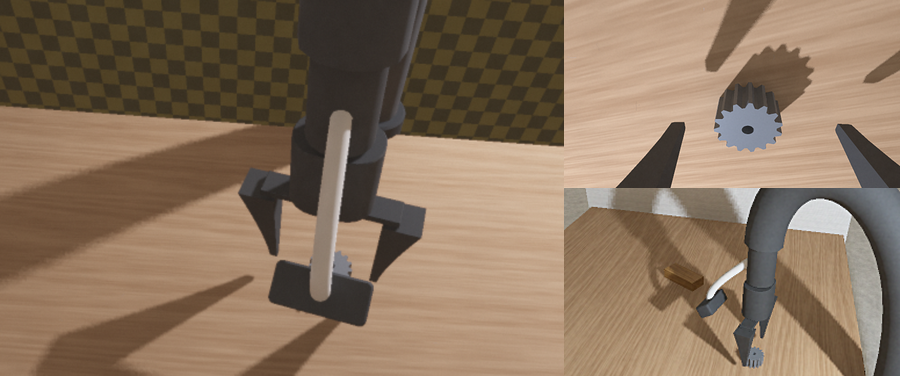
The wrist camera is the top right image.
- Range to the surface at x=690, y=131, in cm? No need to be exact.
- 15 cm
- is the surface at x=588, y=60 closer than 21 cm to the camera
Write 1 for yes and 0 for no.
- 1
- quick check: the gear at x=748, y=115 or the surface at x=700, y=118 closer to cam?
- the gear at x=748, y=115
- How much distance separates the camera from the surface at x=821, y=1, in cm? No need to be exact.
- 9 cm
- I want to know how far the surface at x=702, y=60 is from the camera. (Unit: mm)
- 114 mm
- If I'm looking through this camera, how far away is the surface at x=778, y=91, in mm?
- 123 mm
